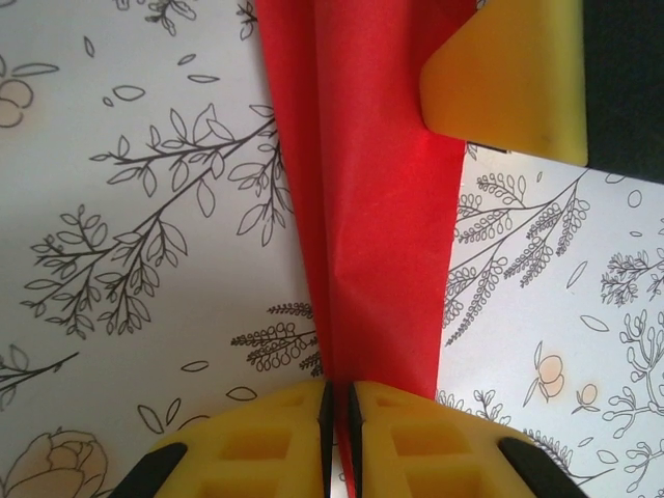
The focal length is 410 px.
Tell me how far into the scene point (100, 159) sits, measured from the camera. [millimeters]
Roughly 75 mm from the viewpoint.

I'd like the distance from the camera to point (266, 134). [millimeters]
86 mm or so.

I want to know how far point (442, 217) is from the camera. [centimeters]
Its depth is about 10.0 cm.

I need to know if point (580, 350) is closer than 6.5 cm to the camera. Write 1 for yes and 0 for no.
0

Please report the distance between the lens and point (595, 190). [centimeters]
Depth: 12.2 cm.

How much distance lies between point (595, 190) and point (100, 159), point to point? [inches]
Roughly 5.2 in.

